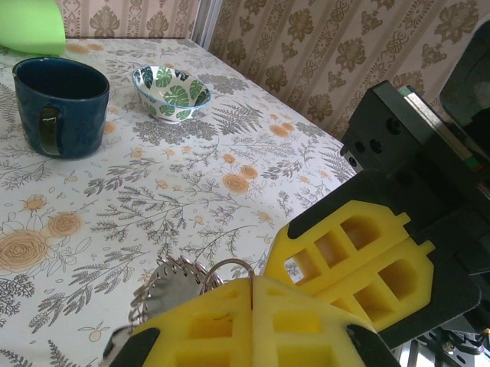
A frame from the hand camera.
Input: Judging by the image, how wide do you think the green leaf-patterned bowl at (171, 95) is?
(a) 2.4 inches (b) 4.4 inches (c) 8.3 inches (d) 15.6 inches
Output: b
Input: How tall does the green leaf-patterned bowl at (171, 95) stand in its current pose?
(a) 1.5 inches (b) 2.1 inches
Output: b
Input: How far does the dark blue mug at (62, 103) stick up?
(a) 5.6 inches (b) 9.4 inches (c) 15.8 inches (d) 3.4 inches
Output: d
